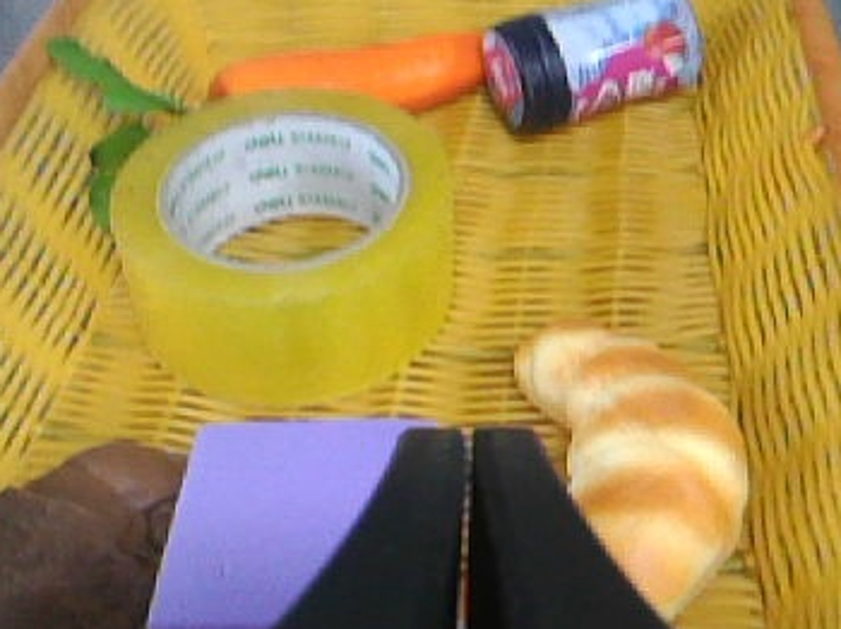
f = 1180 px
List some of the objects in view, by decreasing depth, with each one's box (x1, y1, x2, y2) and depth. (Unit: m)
1. orange carrot: [209, 31, 483, 110]; 0.479 m
2. yellow tape roll: [111, 91, 452, 406]; 0.364 m
3. croissant: [514, 324, 750, 619]; 0.309 m

